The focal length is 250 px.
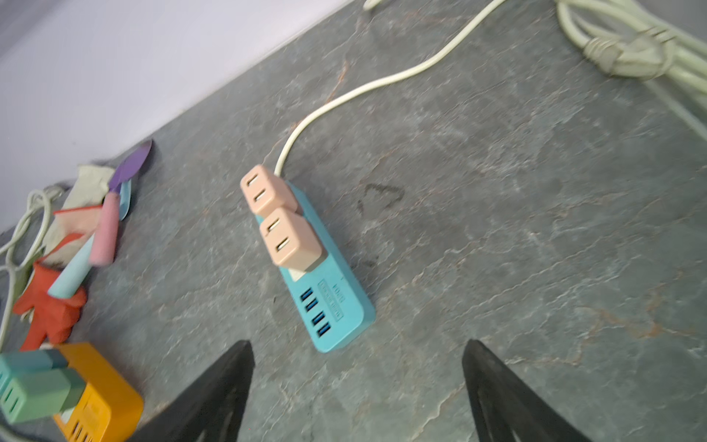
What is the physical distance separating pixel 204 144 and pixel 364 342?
36.0cm

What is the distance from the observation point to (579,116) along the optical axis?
212mm

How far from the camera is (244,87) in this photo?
0.394 meters

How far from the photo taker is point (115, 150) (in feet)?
1.602

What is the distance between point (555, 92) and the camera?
0.736 feet

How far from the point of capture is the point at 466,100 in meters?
0.252

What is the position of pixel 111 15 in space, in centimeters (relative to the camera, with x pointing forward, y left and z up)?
(33.4, 33.1, 24.9)

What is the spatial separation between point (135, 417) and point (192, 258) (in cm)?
16.2

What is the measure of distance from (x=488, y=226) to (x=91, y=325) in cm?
51.8

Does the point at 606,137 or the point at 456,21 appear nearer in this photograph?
the point at 606,137

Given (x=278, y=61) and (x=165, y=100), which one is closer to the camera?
(x=278, y=61)

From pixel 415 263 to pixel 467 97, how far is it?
6.56 inches

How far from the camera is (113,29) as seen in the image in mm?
346

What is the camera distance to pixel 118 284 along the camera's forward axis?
353mm

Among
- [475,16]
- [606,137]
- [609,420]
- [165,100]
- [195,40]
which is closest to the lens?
[609,420]

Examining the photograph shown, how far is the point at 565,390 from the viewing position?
163 millimetres

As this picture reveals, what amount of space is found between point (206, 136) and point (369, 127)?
0.891 ft

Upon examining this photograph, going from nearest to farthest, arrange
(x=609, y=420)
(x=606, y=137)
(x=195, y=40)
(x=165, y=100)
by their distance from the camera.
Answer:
(x=609, y=420) → (x=606, y=137) → (x=195, y=40) → (x=165, y=100)

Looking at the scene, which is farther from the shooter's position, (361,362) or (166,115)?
(166,115)

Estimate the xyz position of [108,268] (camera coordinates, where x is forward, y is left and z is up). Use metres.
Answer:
(0.372, 0.374, -0.078)

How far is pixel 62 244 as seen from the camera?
15.23 inches

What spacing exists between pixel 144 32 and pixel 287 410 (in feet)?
1.615

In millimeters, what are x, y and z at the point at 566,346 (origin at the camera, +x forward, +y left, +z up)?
(170, -144, -86)
